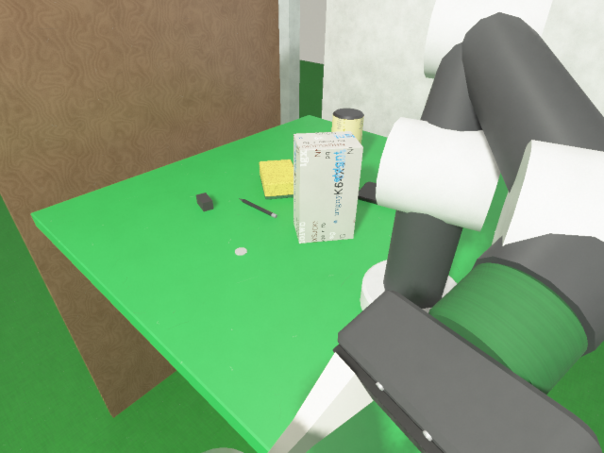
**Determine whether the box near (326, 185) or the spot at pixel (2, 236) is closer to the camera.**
The box near (326, 185)

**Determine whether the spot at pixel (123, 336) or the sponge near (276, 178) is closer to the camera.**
The sponge near (276, 178)

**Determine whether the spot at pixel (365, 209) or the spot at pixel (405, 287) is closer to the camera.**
The spot at pixel (405, 287)

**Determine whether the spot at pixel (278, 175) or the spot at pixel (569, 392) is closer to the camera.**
The spot at pixel (278, 175)

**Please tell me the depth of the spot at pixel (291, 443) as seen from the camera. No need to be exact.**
Around 21 centimetres

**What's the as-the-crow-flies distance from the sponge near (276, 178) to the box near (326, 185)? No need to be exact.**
Around 19 centimetres

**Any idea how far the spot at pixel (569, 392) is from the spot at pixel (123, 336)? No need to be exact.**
Around 149 centimetres

